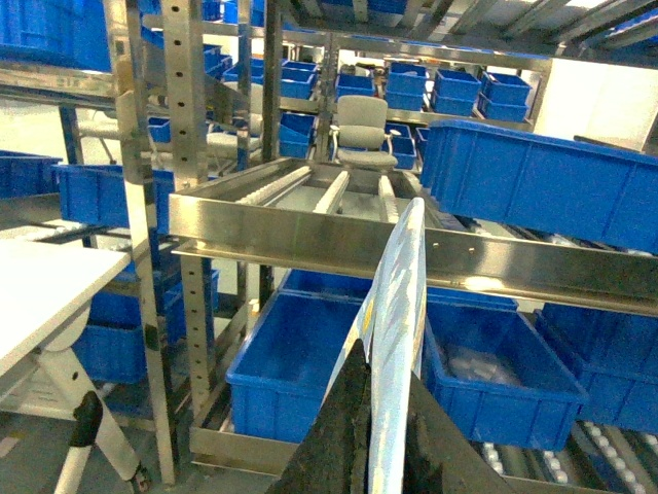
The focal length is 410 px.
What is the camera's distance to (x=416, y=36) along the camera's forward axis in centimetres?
128.2

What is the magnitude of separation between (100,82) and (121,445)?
2.743ft

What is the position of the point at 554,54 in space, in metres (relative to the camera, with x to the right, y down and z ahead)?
(0.661, -0.620, 1.252)

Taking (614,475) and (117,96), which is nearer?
(117,96)

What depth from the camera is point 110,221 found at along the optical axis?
129.1cm

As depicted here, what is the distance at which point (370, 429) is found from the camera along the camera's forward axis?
7.6 centimetres

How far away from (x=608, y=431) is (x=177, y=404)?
117.8 centimetres

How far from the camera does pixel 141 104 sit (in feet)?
2.400

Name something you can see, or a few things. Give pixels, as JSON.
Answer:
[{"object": "bag", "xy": [400, 277]}]

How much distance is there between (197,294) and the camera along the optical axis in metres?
0.922

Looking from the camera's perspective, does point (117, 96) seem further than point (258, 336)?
No

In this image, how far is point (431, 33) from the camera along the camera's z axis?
4.207 ft

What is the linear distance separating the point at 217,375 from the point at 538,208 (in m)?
0.885

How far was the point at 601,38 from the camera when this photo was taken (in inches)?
48.12

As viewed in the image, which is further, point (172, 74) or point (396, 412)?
point (172, 74)

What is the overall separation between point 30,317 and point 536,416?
3.441 ft

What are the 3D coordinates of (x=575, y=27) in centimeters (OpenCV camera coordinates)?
(64.4, -62.5, 111.5)

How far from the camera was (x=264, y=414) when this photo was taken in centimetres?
91.3
